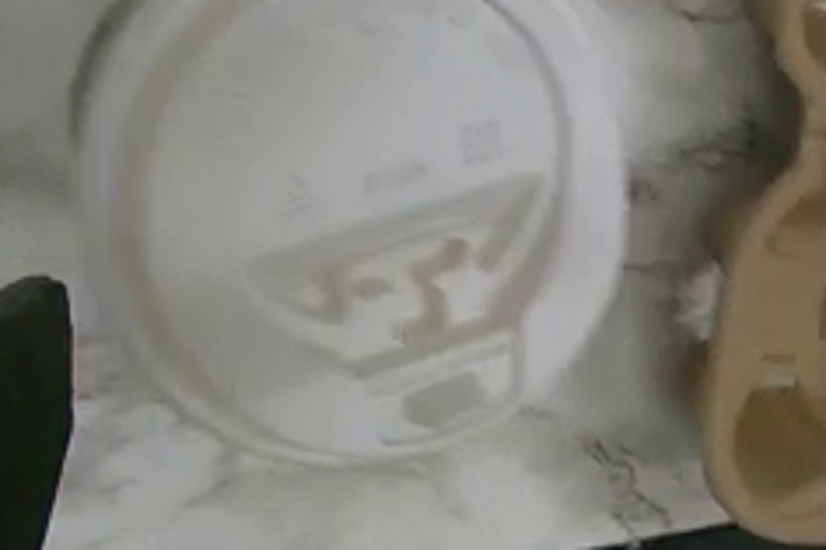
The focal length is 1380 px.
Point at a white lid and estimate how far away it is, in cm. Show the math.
Pixel: (351, 176)
Opposite edges: (84, 231), (616, 142)
Span in the image = sqrt((616 - 84)^2 + (231 - 142)^2) = 539 px
True span: about 8.3 cm
Depth = focal length * true span / span in the image = 1380 * 8.3 / 539 = 21.3 cm
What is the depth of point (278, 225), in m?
0.201
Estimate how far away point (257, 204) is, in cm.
20.0
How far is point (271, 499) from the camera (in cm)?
33.5
